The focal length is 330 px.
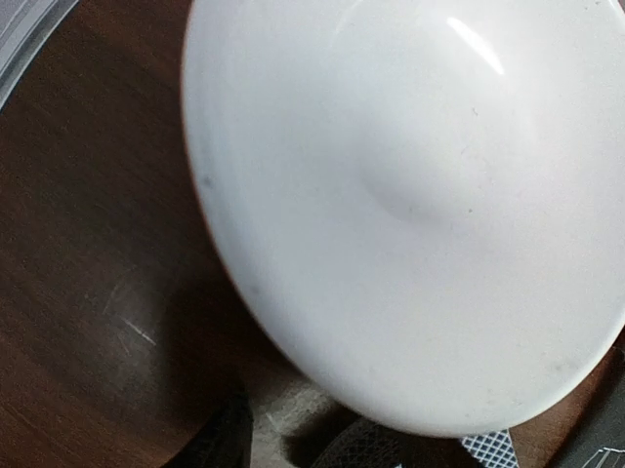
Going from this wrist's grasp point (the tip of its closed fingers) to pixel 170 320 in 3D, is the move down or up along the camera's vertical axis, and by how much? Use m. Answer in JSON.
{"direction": "up", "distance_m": 0.030}

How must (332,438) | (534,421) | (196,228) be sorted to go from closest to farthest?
(196,228), (332,438), (534,421)

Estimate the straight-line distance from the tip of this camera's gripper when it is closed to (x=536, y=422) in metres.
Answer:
0.139

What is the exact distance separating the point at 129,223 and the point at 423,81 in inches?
3.60

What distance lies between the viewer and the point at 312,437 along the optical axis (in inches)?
4.04

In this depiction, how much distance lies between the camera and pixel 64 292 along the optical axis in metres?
0.076

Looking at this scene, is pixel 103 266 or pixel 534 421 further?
pixel 534 421

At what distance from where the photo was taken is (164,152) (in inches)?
3.12

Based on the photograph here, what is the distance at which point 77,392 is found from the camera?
7.9 centimetres

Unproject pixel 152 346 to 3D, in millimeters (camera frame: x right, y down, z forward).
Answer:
(-50, 30, 85)

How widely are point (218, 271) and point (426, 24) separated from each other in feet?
0.308

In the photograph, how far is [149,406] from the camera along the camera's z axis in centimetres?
8.7

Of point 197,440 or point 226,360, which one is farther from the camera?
point 226,360

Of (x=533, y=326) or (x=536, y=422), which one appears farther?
(x=536, y=422)

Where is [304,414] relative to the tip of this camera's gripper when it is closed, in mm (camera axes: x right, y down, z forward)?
(-7, 5, 7)

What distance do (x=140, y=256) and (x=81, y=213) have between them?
0.022m

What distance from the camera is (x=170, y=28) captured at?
73 millimetres

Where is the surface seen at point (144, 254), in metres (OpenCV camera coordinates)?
(-0.049, 0.003, 0.081)

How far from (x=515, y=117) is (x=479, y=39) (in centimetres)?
2.7

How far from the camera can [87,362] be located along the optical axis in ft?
0.261

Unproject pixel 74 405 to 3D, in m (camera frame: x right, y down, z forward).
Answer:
(-0.083, 0.054, 0.080)

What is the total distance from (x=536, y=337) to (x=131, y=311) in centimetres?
10.5

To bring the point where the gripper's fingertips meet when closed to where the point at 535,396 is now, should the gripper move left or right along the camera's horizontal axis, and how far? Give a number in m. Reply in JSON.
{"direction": "right", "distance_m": 0.042}

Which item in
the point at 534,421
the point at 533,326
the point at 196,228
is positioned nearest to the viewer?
the point at 533,326

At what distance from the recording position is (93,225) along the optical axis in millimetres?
76

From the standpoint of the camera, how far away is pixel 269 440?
0.099 meters

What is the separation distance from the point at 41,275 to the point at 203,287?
53 millimetres
